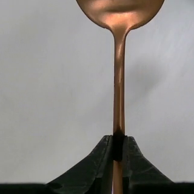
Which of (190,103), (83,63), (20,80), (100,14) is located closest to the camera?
(100,14)

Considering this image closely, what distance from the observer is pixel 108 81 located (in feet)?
1.013

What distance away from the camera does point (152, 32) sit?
296 mm

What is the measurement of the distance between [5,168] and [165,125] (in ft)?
0.753

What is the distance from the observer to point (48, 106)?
12.94 inches

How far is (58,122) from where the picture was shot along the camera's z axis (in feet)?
1.065

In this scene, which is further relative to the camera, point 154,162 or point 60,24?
point 60,24

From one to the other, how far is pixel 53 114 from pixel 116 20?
22.5cm

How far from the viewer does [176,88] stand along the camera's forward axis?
0.943 feet

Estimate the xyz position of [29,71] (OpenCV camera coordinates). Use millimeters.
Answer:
(-90, -34, 336)

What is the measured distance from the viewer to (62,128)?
1.061 feet

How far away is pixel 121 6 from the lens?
0.117 metres

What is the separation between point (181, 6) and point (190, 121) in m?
0.141

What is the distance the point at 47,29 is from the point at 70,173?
275 mm

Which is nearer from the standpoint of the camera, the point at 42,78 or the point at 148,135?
the point at 148,135

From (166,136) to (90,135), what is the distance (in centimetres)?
9.9

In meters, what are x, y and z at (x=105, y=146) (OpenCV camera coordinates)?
(0.004, 0.025, 0.117)

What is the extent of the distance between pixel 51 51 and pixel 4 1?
95 mm

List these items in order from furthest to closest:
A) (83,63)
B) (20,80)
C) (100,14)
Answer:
1. (20,80)
2. (83,63)
3. (100,14)

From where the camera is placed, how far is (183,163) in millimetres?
283

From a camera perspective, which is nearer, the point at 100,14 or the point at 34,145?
the point at 100,14

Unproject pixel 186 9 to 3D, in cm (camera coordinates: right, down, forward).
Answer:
(10.9, -10.7, 28.6)

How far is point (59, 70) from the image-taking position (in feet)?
1.068
